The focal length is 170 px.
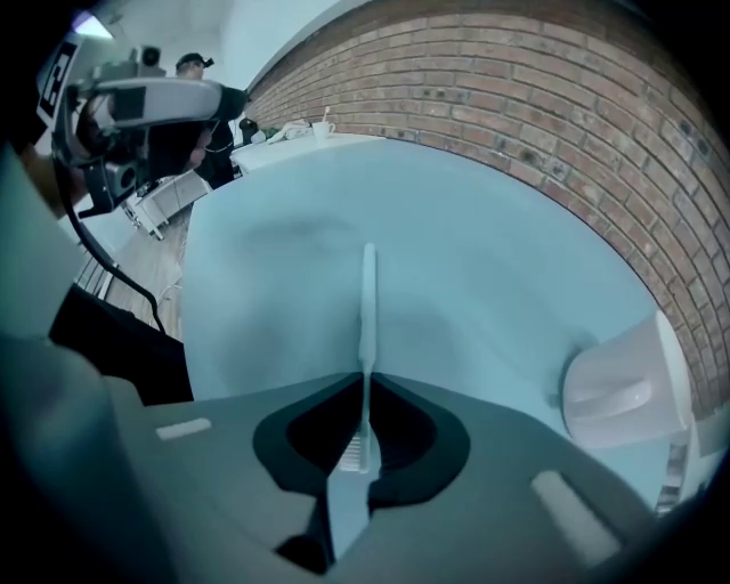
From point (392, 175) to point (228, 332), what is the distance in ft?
1.20

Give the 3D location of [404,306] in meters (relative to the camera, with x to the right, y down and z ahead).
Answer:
(0.028, 0.012, 0.129)

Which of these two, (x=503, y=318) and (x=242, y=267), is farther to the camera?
(x=242, y=267)

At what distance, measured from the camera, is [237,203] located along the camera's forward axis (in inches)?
10.06

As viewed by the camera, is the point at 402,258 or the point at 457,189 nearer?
the point at 402,258

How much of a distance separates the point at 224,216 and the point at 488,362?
0.39m

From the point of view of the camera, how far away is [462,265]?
154 mm

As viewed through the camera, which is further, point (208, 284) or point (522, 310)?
point (208, 284)

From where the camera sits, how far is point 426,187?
0.27m

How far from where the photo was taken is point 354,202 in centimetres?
23.1

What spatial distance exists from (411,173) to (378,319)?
13.26 inches

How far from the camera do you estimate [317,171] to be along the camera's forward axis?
1.092 feet

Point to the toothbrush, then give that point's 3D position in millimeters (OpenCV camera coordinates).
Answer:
(368, 307), at (1, 12, 130)

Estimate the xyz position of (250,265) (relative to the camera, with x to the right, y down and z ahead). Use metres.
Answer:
(-0.120, -0.027, 0.157)

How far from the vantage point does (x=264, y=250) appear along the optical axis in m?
0.17

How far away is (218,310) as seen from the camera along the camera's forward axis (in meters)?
0.12

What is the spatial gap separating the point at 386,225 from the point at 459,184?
234mm

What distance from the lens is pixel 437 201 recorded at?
23.5cm
